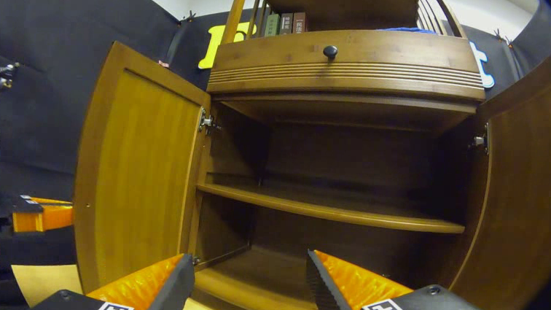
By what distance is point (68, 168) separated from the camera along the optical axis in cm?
65.0

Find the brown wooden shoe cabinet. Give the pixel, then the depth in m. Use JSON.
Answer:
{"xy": [340, 173], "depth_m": 0.693}

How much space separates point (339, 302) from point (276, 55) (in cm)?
46.9

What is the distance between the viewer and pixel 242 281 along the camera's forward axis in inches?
20.15

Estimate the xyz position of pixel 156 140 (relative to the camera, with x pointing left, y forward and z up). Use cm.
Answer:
(20.4, 36.4, 2.8)

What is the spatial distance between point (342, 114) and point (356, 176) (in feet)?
0.83

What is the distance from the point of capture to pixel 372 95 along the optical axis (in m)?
0.36

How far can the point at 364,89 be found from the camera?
1.186ft

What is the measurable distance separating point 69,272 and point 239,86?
0.72 metres

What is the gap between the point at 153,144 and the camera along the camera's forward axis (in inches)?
14.14

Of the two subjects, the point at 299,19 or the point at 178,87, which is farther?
the point at 299,19

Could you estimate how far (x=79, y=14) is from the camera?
1.790 ft

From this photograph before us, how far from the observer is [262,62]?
449 millimetres

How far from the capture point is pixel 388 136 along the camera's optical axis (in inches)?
26.12

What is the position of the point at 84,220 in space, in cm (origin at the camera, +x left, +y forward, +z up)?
(26.0, 23.1, -10.7)

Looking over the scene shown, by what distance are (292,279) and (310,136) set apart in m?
0.49

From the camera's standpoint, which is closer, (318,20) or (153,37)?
(318,20)

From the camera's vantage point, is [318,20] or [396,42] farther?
[318,20]
